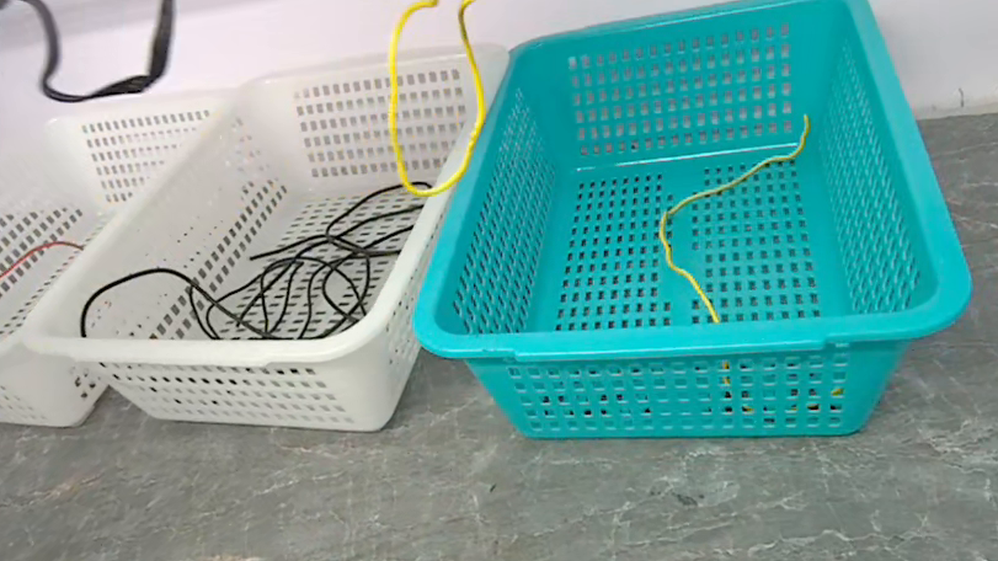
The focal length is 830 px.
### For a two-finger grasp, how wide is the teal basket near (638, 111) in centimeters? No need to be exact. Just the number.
26

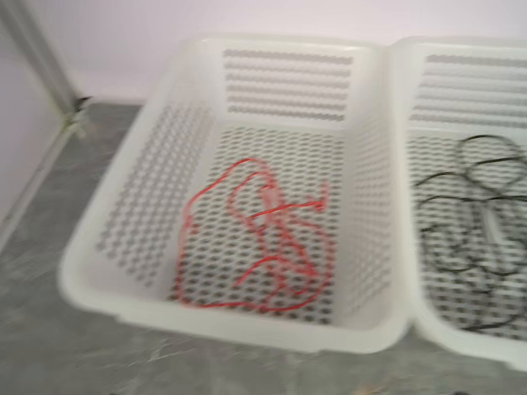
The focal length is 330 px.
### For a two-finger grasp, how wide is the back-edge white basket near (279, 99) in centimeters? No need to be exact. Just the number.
26

